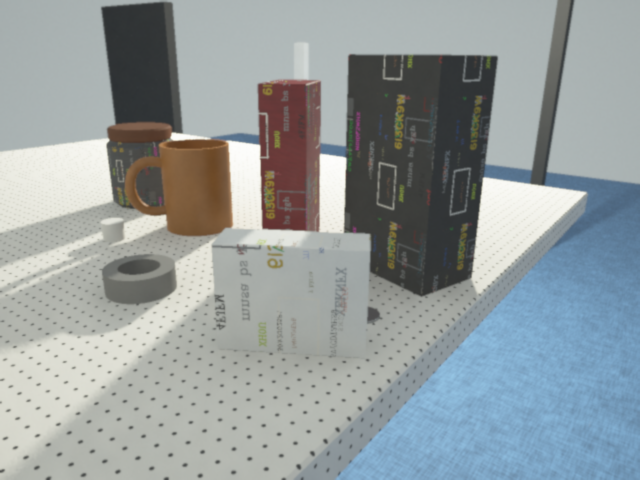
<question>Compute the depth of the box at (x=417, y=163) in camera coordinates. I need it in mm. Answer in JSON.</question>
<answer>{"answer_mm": 373}</answer>
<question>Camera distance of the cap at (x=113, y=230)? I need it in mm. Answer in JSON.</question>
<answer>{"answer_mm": 504}</answer>
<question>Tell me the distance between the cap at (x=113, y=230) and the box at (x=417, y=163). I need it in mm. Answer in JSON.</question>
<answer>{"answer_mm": 307}</answer>
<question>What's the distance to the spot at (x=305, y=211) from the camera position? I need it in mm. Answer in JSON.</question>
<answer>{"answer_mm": 446}</answer>
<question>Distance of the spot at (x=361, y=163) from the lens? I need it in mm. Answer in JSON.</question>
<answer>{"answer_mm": 423}</answer>
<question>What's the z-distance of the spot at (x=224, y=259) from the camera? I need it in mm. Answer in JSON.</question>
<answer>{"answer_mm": 302}</answer>
